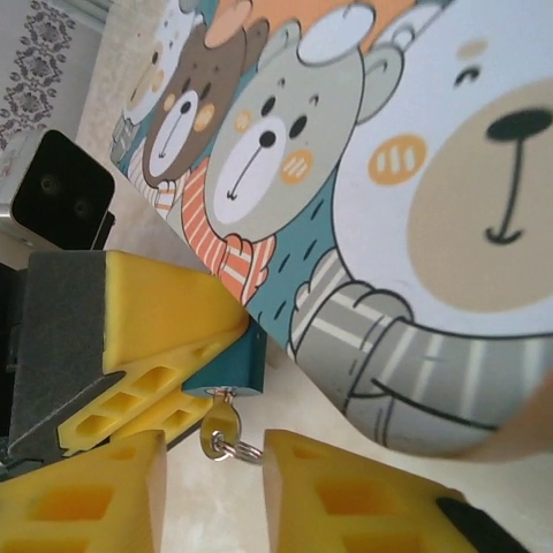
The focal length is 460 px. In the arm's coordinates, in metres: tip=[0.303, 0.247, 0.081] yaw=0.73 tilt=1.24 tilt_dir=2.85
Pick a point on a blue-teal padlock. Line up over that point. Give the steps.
Blue-teal padlock: pixel (236, 369)
Going straight down, the gripper lands at: (215, 452)
Error right in the picture ≈ -0.010 m (measured parallel to the ground, though from here the point appears right of the landing spot)
Error up in the picture ≈ 0.022 m
Picture right, in the arm's axes = (cos(yaw), sin(yaw)) = (cos(0.73), sin(0.73)) = (0.745, 0.667)
Picture up, in the arm's axes = (-sin(yaw), cos(yaw)) = (-0.667, 0.745)
Move = error right × picture right + error up × picture up = -0.010 × (0.745, 0.667) + 0.022 × (-0.667, 0.745) = (-0.022, 0.010) m
Goal = tip + move = (0.303, 0.247) + (-0.022, 0.010) = (0.281, 0.257) m
Distance to move = √((-0.022)² + 0.010²) = 0.024 m
Lined up before the move (within 0.02 m)? 0.024 ≥ 0.02, so no
